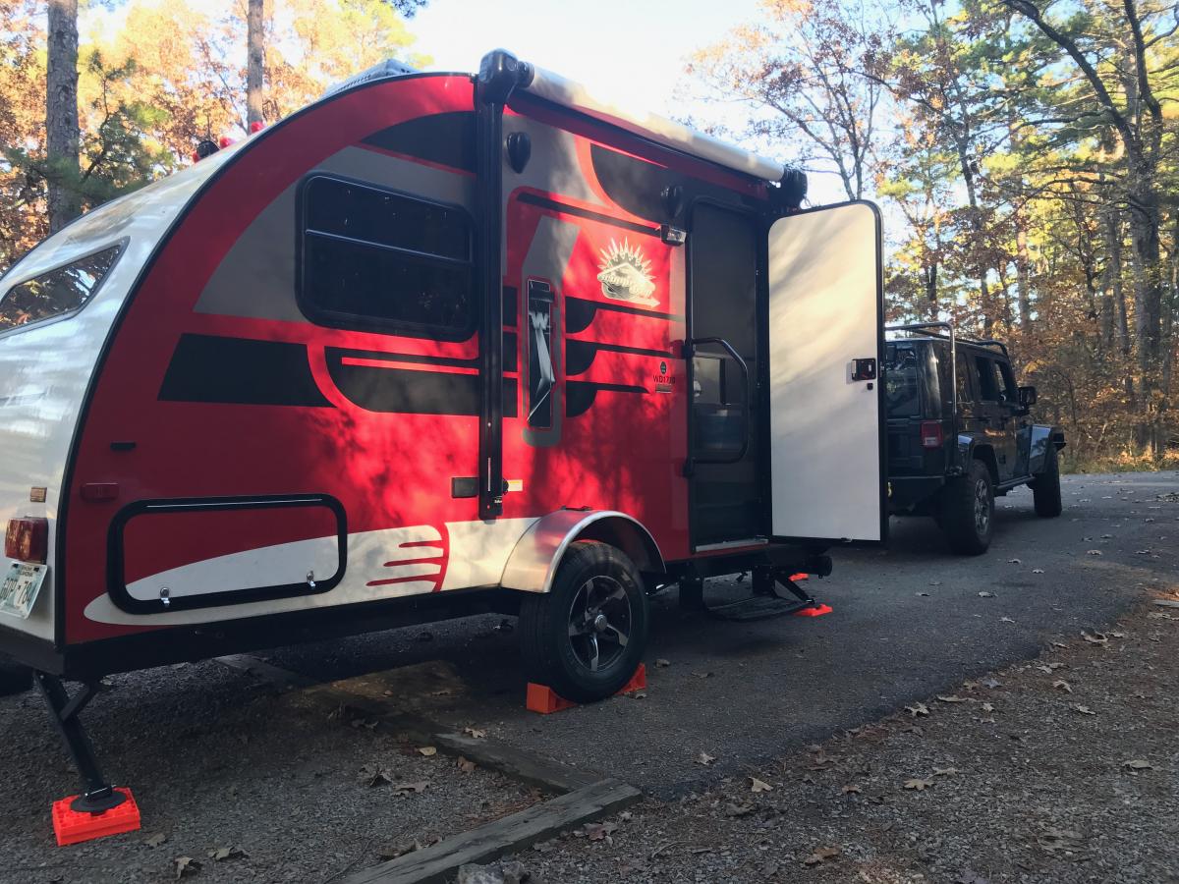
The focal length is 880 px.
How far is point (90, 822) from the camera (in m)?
3.14
